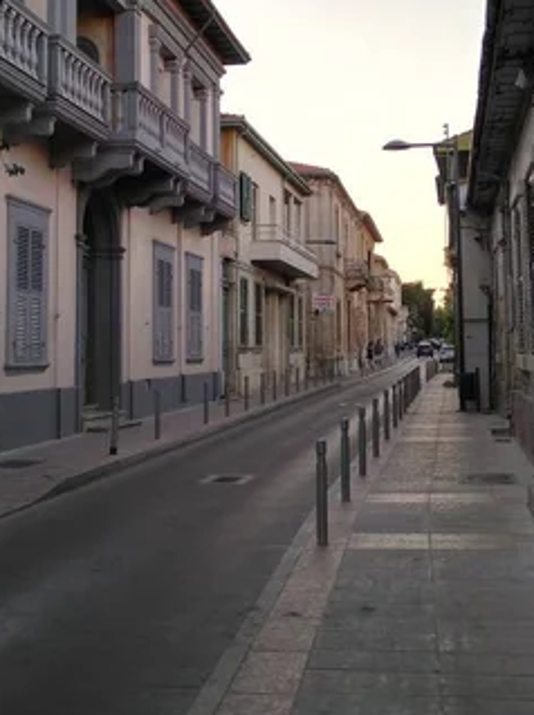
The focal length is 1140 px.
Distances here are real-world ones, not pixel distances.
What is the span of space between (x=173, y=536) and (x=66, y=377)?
9.23 metres

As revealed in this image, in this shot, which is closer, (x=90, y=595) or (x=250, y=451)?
(x=90, y=595)

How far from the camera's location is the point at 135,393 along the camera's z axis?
23531mm

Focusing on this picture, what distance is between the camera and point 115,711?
563cm

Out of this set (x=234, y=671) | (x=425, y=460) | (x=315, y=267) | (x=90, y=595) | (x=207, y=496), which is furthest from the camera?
(x=315, y=267)

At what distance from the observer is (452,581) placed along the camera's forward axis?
7.99 meters

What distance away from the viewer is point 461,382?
2685 cm

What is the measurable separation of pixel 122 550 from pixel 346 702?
15.4 ft

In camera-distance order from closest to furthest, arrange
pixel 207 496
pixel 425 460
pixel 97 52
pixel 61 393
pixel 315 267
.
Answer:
pixel 207 496 < pixel 425 460 < pixel 61 393 < pixel 97 52 < pixel 315 267

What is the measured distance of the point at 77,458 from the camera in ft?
53.0

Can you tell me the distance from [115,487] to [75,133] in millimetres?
7075

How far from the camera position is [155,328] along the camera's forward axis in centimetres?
2503

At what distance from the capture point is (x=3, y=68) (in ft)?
48.4

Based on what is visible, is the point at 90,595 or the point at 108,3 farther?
the point at 108,3

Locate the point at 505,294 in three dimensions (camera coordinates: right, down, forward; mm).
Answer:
(4188, -1114, 20176)

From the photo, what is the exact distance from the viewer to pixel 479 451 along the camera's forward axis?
1682 centimetres

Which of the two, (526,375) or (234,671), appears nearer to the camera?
(234,671)

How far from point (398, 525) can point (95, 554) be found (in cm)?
270

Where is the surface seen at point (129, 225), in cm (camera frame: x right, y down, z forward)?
(-282, -270, 2315)

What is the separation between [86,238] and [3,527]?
11792 mm

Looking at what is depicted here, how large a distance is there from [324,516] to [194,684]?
3506mm

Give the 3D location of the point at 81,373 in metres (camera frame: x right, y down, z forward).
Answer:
(-3.39, 0.28, 20.97)

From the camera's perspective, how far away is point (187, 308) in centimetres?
2781
